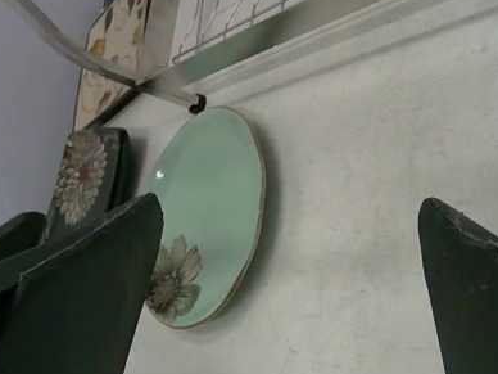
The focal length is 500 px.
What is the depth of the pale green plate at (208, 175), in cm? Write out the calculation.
True span ≈ 18.8 cm
Opposite edges: (203, 320), (210, 109)
Span in the image = sqrt((210 - 203)^2 + (320 - 109)^2) = 211 px
Depth = focal length * true span / span in the image = 500 * 18.8 / 211 = 44.5 cm
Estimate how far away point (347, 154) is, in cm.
36.4
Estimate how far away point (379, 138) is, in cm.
34.6
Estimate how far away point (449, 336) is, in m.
0.119
